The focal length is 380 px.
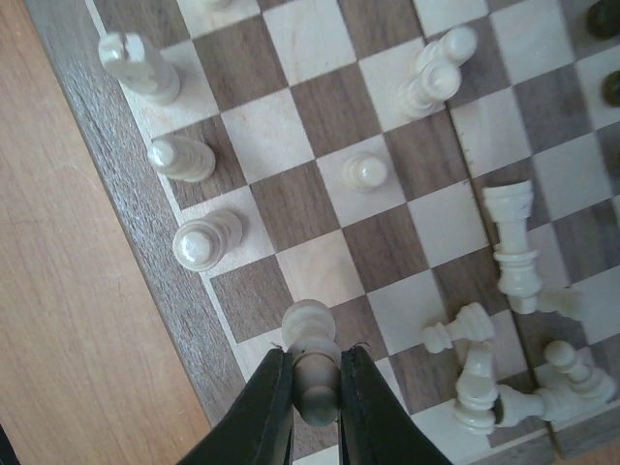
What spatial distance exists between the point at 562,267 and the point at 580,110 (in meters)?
0.068

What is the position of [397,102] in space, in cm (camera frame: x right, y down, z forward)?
(3.6, -5.3, 15.5)

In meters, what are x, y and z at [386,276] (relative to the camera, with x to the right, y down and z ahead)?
(0.032, 0.019, 0.163)

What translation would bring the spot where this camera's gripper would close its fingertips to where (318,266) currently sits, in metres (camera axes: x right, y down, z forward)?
(0.002, -0.019, 0.066)

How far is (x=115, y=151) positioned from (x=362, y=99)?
0.102 m

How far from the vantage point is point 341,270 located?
0.532 ft

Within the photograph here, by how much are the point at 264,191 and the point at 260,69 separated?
4.9 centimetres

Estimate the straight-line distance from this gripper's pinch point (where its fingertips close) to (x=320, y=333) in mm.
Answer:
9

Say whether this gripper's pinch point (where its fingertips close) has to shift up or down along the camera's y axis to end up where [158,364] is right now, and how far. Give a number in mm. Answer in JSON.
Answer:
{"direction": "down", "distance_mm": 32}

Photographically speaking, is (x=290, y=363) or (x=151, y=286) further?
(x=151, y=286)

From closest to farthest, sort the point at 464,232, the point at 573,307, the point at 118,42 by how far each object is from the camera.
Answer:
the point at 118,42
the point at 573,307
the point at 464,232

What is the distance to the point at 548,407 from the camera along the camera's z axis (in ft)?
0.530

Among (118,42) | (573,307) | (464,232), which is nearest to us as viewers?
(118,42)

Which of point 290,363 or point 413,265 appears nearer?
point 290,363

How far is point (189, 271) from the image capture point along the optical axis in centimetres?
15.9

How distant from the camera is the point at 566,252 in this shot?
0.167 metres

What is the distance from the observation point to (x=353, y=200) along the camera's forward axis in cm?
15.9

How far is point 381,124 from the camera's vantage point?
15.6 centimetres

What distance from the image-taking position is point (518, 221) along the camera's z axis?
0.149 m

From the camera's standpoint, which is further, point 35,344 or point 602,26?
point 35,344

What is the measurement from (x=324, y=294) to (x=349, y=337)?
0.88 inches

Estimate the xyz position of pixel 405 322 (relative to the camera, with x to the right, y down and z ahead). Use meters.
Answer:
(0.042, 0.040, 0.166)

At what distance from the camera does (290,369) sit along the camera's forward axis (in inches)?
3.02

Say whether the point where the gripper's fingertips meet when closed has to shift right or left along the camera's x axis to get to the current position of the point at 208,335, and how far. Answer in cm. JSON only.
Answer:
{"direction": "left", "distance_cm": 4.5}

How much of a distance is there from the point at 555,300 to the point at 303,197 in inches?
4.31

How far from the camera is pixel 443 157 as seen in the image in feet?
0.522

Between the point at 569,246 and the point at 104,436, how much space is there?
241 millimetres
